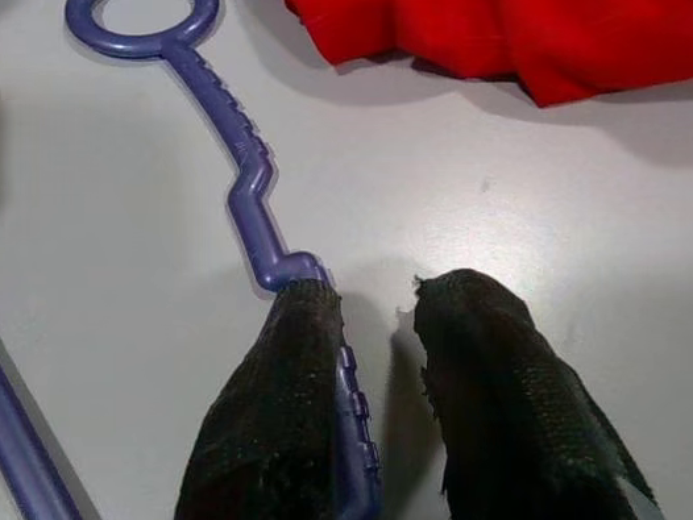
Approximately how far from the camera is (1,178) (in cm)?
13.1

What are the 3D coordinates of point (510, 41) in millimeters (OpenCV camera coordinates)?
(45, -60, 142)

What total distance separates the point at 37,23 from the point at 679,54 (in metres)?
0.188

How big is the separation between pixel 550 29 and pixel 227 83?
0.090 meters

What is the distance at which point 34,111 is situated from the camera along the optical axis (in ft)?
0.467

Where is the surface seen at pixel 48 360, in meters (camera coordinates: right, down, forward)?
(-0.063, 0.021, 0.111)

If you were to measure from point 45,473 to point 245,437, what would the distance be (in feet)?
0.201

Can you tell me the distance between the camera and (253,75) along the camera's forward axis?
15.4 cm

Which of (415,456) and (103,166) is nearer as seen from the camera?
(415,456)

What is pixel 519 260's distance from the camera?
0.129 meters

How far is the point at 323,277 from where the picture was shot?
0.119 meters

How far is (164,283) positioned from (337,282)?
0.131ft

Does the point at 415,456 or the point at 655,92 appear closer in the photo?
the point at 415,456

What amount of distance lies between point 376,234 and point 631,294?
6.2 cm

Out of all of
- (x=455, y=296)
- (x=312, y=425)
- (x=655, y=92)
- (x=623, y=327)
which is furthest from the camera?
(x=655, y=92)

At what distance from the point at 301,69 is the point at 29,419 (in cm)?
11.4

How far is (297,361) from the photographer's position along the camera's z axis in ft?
0.239

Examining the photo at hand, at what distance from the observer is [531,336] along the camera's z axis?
0.077 metres

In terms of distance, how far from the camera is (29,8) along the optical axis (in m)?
0.163

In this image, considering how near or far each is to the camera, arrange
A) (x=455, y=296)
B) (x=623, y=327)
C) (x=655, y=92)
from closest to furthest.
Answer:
1. (x=455, y=296)
2. (x=623, y=327)
3. (x=655, y=92)

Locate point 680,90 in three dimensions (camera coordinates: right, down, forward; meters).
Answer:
(0.103, -0.052, 0.160)

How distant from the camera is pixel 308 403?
0.067 meters

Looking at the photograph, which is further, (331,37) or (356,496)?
(331,37)
